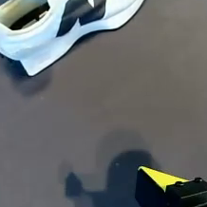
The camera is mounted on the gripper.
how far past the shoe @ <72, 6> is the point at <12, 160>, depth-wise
Looks like 4.3cm.

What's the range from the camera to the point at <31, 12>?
Depth: 26.9cm.

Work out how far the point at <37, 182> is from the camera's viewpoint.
26.4cm, roughly.

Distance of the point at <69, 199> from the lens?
Roughly 25.6cm.

